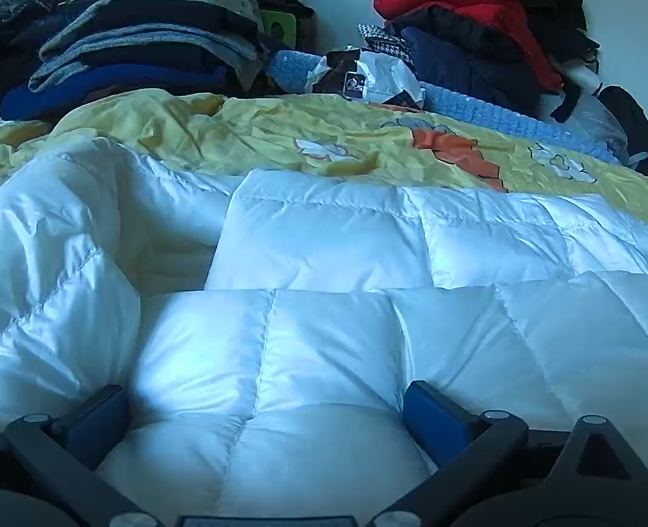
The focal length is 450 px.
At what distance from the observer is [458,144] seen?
1.524 feet

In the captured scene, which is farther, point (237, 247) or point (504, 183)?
point (504, 183)

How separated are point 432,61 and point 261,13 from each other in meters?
1.093

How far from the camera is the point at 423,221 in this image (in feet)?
0.622

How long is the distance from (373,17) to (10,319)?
2377 mm

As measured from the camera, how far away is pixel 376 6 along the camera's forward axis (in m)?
1.549

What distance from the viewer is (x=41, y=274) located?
117 millimetres

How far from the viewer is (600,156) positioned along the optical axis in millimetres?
597

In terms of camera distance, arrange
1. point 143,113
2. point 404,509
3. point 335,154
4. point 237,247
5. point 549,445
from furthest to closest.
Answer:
1. point 335,154
2. point 143,113
3. point 237,247
4. point 549,445
5. point 404,509

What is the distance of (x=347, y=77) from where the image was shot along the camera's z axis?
2.086 ft

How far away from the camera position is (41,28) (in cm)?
48.4

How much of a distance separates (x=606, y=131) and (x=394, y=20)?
0.873 meters

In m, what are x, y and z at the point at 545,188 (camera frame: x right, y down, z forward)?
(0.223, -0.076, 0.411)

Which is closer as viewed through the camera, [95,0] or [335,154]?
[335,154]

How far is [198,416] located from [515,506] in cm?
8.8

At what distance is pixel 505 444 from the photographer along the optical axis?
0.278 ft

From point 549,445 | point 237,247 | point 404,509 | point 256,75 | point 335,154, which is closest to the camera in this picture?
point 404,509

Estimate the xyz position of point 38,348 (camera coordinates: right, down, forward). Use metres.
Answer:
(-0.079, 0.023, 0.106)

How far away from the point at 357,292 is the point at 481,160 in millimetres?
332

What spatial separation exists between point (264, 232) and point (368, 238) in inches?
1.58

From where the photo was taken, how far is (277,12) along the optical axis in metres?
1.981

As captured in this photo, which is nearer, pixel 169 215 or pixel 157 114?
pixel 169 215

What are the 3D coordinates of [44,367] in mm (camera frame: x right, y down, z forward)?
(-75, 28, 103)
